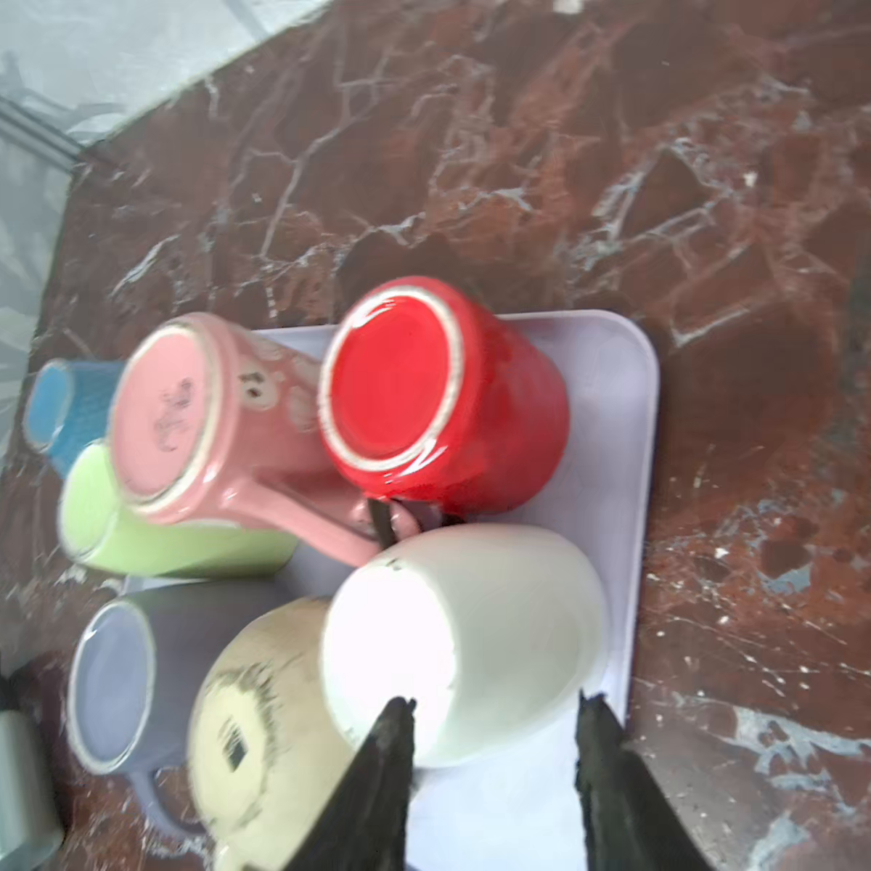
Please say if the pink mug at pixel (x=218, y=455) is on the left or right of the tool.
left
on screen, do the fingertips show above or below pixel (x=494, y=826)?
above
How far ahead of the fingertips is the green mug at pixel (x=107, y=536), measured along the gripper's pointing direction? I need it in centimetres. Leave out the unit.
13.1
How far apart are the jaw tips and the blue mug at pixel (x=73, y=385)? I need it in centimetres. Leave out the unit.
30.9
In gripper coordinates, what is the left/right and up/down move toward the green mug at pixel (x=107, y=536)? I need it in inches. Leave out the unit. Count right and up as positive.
(-7.1, -2.3)
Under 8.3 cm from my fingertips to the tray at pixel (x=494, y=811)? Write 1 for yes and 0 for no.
0
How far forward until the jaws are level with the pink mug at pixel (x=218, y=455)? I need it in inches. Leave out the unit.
4.1
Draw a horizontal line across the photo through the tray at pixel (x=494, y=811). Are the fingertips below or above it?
above
